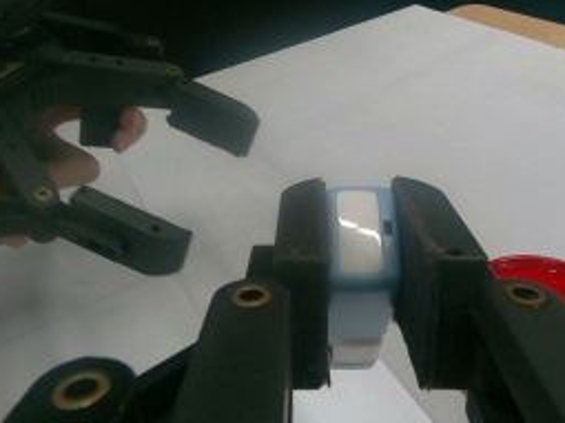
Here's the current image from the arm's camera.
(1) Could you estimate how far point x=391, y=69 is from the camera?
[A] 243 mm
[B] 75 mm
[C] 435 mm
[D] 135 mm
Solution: C
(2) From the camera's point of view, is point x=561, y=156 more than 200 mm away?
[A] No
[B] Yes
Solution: B
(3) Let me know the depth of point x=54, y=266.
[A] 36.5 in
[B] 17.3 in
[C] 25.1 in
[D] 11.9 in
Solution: D
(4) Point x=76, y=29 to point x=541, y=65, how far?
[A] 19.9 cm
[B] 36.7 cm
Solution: B
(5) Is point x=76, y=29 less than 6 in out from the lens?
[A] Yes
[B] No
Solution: B
